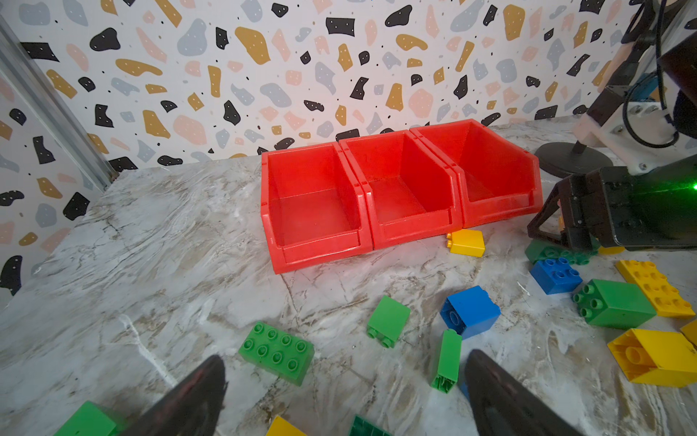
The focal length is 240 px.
Query: Distance the end effector must still advance to draw even with the green lego at <388, 320>? Answer in metres.
Result: Approx. 0.122 m.
Query: Distance the end effector must still advance to draw even with the green brick at <272, 348>? Answer in metres.
Result: Approx. 0.099 m.
Query: Distance the end effector must still advance to draw even with the blue lego at <470, 312>? Answer in metres.
Result: Approx. 0.112 m.
Query: Is the target, the green lego at <388, 320>, left or right of where the fingers are?
Result: Right.
Query: distance left right from fingers to the green brick at <272, 348>? Answer in metres.
Result: Left 0.065 m.
